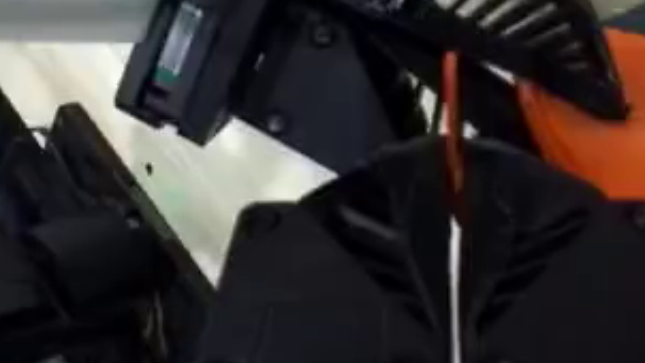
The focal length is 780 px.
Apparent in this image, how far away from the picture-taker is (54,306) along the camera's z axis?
45.9 cm

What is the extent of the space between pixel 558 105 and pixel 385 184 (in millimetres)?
79

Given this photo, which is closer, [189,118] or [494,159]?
[494,159]

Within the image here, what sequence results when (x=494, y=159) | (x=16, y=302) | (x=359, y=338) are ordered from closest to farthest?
1. (x=359, y=338)
2. (x=494, y=159)
3. (x=16, y=302)

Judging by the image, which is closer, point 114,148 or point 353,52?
point 353,52

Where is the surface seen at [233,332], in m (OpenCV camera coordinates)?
(-0.013, 0.023, 0.128)

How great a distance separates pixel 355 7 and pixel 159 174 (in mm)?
336

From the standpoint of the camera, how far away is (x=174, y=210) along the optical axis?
51.5 cm

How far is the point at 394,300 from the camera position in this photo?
0.130 metres

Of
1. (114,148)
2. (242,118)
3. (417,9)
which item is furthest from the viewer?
(114,148)

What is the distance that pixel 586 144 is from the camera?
207 mm

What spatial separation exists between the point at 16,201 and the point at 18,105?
0.235ft

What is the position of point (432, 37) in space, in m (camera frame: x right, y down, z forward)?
(0.029, -0.038, 0.202)

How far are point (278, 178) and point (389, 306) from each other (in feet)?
1.012

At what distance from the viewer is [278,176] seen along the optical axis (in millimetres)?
435

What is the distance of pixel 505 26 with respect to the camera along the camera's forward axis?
0.199 m

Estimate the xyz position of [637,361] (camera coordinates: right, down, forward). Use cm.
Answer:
(4.6, 2.7, 11.2)

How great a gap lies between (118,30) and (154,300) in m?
0.359

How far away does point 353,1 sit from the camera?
0.643ft

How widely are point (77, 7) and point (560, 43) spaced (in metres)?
0.119

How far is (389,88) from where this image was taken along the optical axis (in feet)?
0.688

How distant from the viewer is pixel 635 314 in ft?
0.390
